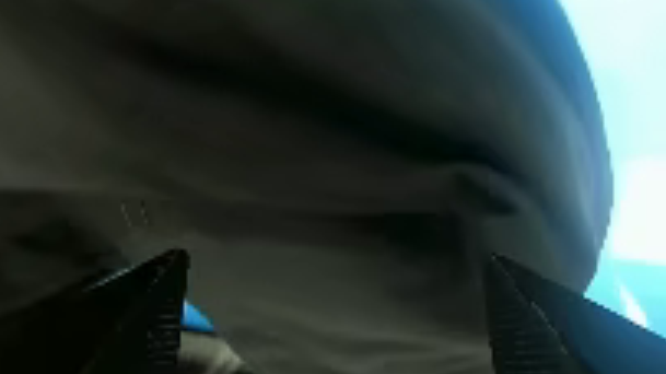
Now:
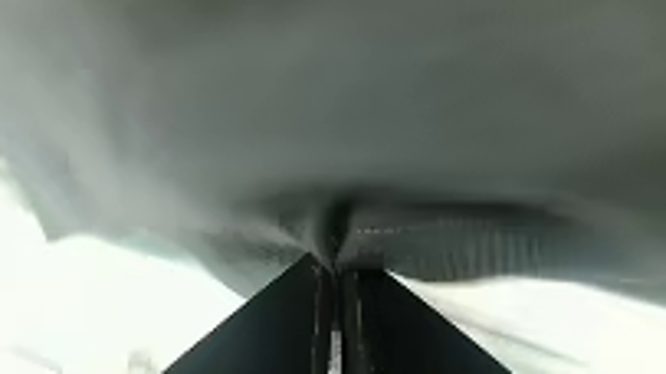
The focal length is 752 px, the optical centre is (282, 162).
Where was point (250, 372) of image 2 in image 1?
on the gripper
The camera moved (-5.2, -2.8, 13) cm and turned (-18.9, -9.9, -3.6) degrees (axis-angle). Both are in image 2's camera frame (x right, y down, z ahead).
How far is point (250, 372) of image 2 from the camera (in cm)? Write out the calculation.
In image 1: it moves with the camera, so can't triangulate
Depth ≈ 10.4 cm
